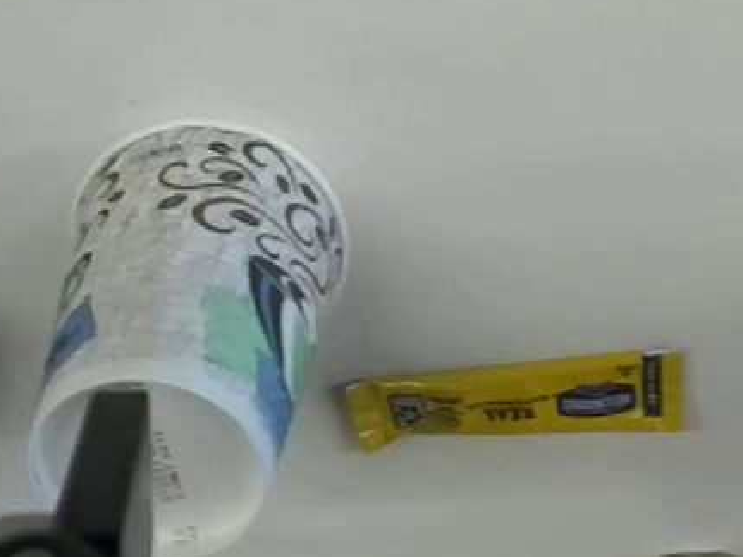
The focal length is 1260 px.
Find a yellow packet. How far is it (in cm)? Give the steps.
Pixel: (597, 391)
Edges: (349, 412), (683, 389)
Apparent span = √((683 − 349)² + (412 − 389)²) = 335 px
True span ≈ 10.9 cm
Distance from the camera = focal length × true span ÷ apparent span = 1260 × 10.9 ÷ 335 = 41.0 cm
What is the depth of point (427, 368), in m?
0.42
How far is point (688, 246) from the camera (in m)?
0.39
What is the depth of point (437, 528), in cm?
45.9
